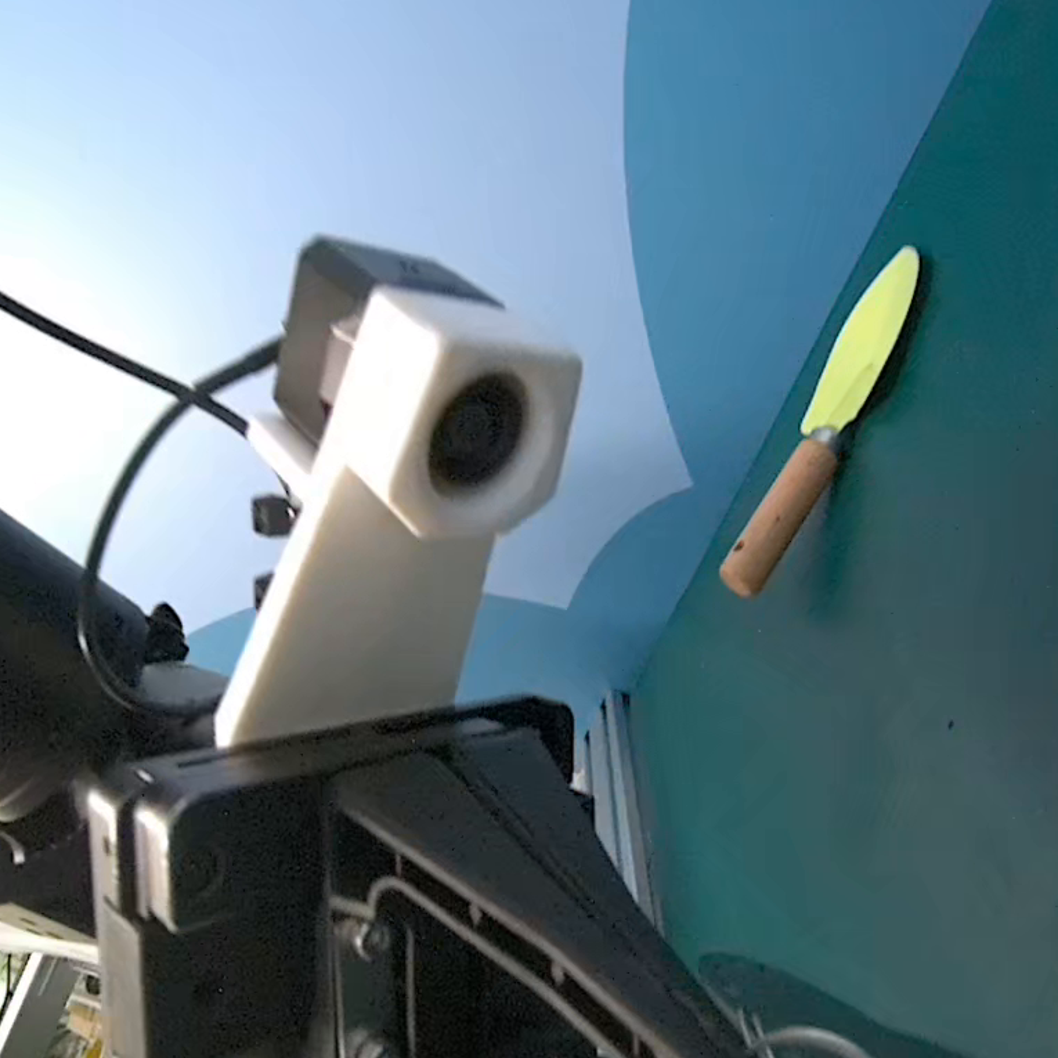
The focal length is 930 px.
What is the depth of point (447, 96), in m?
0.584
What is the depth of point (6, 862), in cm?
23.1
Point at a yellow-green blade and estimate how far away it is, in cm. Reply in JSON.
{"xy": [867, 339], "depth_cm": 49.1}
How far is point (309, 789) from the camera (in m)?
0.148
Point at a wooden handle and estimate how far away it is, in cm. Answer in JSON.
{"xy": [802, 483], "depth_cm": 47.1}
